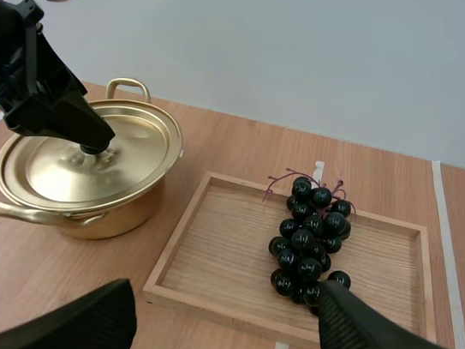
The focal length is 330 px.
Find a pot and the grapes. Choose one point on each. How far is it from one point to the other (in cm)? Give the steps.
Pot: pixel (100, 211), depth: about 28.9 cm
Grapes: pixel (310, 241), depth: about 29.3 cm
Offset across the image: about 18.5 cm
Depth offset = 29.3 - 28.9 = 0.4 cm
Straight-line distance = sqrt(offset across the image^2 + depth offset^2) = sqrt(18.5^2 + 0.4^2) = 18.5 cm
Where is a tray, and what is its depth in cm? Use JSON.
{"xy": [220, 254], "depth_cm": 34.0}
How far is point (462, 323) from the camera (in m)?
0.323
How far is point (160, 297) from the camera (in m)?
0.293
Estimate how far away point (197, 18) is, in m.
0.408
